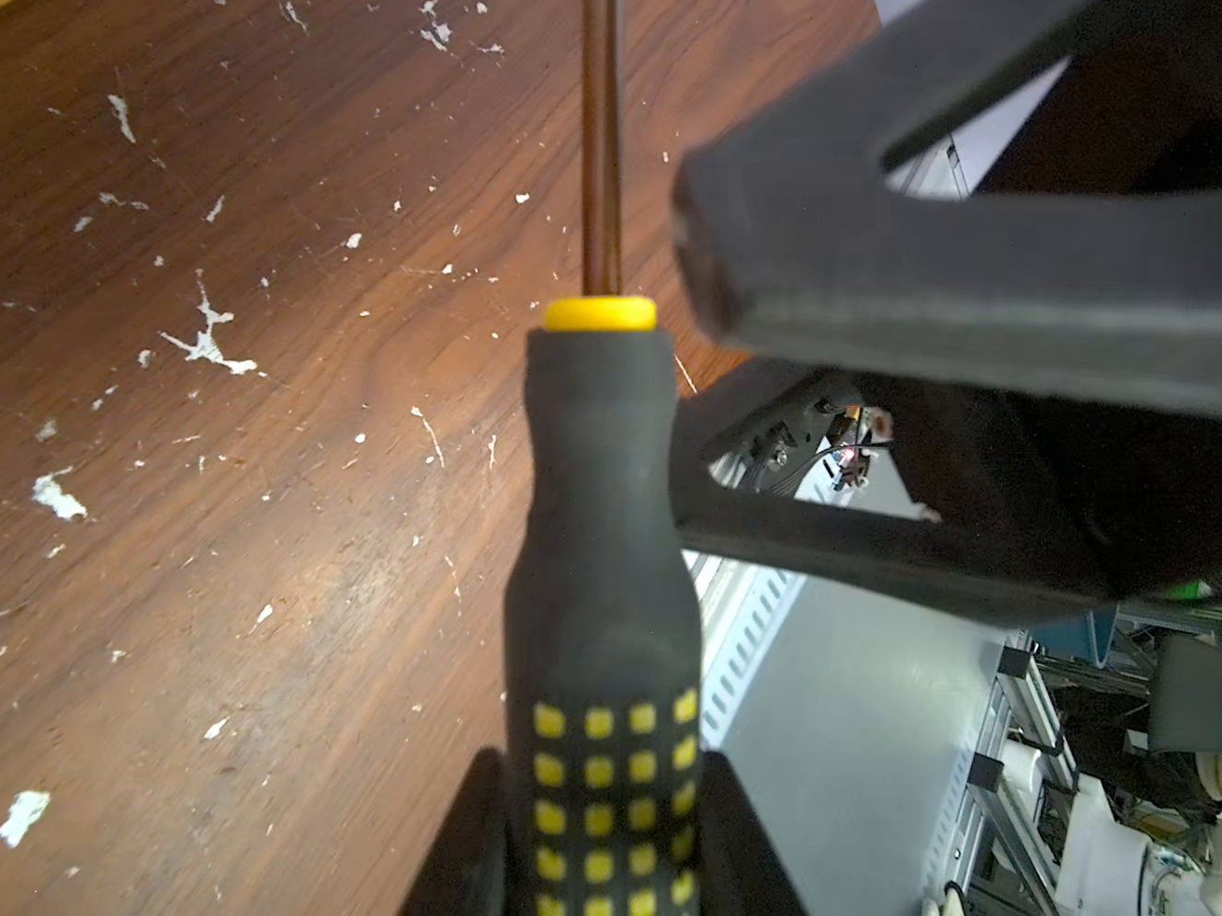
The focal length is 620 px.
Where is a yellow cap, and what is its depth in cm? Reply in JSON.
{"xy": [587, 312], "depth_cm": 6.7}
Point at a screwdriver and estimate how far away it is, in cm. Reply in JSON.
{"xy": [599, 833], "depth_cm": 6.3}
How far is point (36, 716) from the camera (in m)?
0.172
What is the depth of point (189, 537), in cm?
19.6
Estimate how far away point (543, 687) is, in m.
0.062
